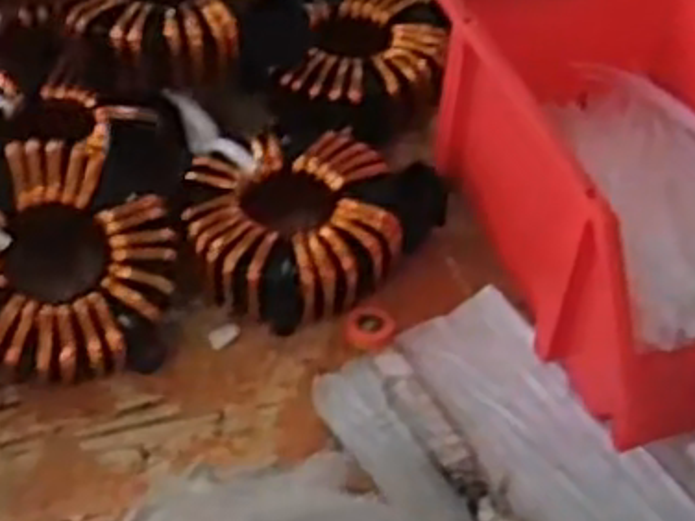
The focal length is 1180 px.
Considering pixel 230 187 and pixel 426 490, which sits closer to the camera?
pixel 426 490

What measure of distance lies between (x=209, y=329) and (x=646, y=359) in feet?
0.729

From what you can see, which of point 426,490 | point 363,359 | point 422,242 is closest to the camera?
point 426,490

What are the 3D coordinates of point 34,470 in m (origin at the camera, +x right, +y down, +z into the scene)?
(-0.147, 0.098, 0.548)

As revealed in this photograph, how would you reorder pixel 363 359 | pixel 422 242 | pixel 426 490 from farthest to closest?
pixel 422 242
pixel 363 359
pixel 426 490

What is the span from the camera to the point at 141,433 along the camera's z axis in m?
0.565

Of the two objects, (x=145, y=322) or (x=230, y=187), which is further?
(x=230, y=187)

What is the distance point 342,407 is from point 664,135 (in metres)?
0.251

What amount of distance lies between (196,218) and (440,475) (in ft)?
0.617

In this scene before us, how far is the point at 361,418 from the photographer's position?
571 millimetres

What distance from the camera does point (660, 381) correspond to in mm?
527

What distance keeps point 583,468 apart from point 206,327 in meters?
0.204

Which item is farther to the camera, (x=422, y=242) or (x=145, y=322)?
(x=422, y=242)

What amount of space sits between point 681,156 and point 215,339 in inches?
10.87

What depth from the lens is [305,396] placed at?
0.584 m

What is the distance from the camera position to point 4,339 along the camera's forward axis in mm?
543

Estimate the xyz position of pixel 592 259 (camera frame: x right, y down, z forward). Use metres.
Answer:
(0.109, 0.000, 0.527)

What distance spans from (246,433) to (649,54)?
13.43 inches

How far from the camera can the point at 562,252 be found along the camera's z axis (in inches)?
21.67

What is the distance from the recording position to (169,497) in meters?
0.466

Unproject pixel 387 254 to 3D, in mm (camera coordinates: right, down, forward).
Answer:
(21, -3, 615)

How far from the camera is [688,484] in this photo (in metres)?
0.557

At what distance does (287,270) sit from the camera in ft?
1.945
